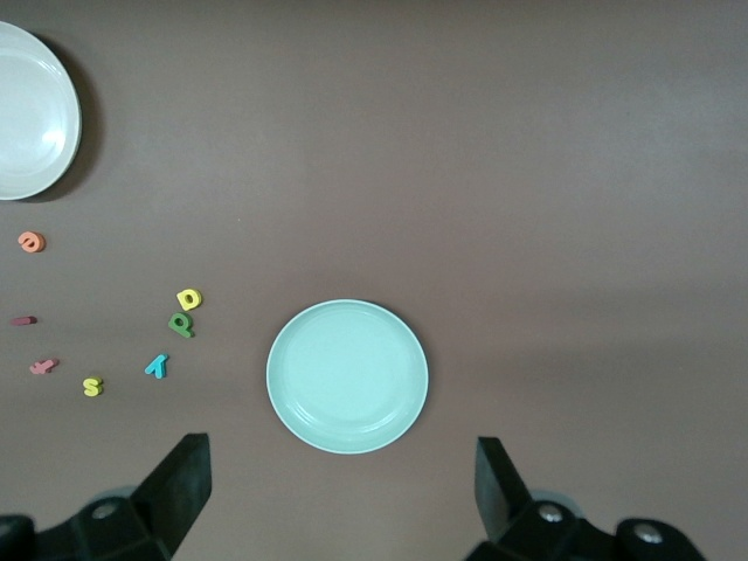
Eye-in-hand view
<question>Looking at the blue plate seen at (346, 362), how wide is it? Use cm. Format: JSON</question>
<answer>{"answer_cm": 19.8}</answer>
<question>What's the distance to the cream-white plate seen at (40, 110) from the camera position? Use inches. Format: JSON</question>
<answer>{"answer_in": 21.1}</answer>
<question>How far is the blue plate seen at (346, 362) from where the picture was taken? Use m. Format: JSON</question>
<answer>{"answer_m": 0.570}</answer>
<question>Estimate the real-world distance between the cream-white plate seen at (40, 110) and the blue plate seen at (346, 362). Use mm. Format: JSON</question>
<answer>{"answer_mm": 479}</answer>
